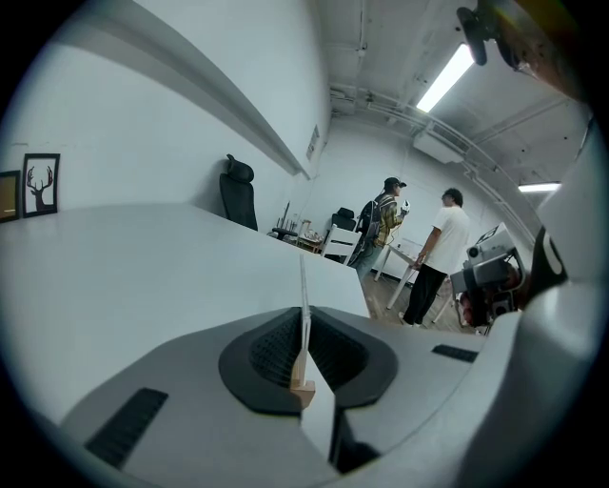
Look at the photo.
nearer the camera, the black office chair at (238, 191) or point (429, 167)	black office chair at (238, 191)
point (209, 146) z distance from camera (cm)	66.9
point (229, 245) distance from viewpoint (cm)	41.4
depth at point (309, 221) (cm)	229.7
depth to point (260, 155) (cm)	115.9
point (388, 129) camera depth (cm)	216.6
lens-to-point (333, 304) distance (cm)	29.7
